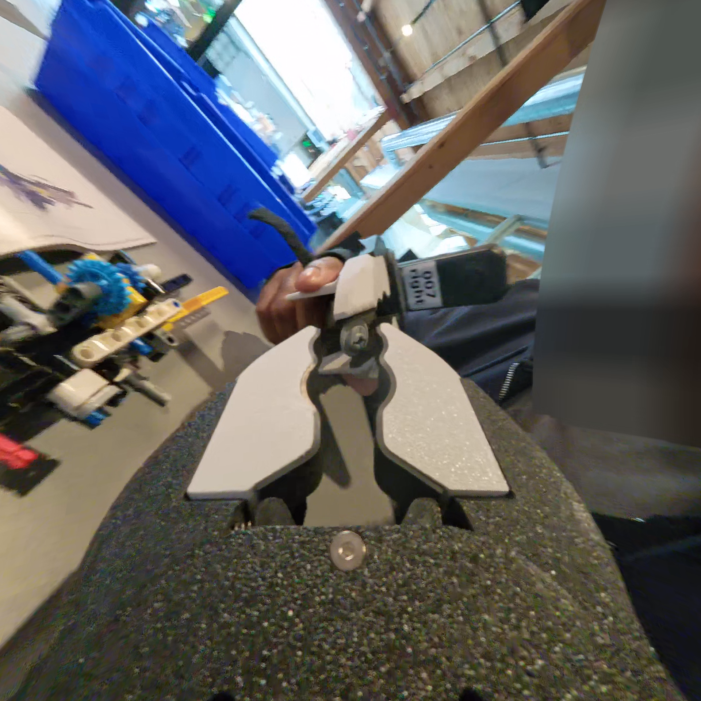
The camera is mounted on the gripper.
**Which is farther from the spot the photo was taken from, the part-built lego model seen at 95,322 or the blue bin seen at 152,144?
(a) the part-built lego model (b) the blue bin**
b

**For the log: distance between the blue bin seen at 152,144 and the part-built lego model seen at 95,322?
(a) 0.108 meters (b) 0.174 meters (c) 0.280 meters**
c

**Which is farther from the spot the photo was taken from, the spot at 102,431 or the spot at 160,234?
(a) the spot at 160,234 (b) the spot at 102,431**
a

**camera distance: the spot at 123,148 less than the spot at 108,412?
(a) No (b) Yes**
a

